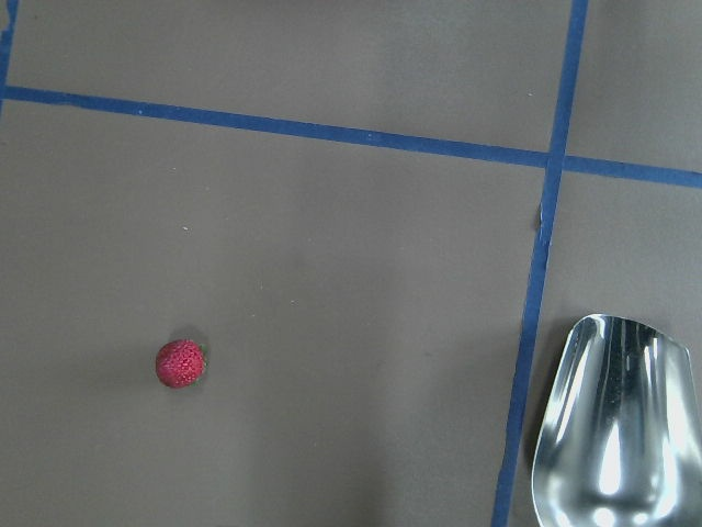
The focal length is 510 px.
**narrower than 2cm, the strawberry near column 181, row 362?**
no

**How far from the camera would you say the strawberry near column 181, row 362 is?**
roughly 32.7cm

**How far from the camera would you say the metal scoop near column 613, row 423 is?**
roughly 31.1cm

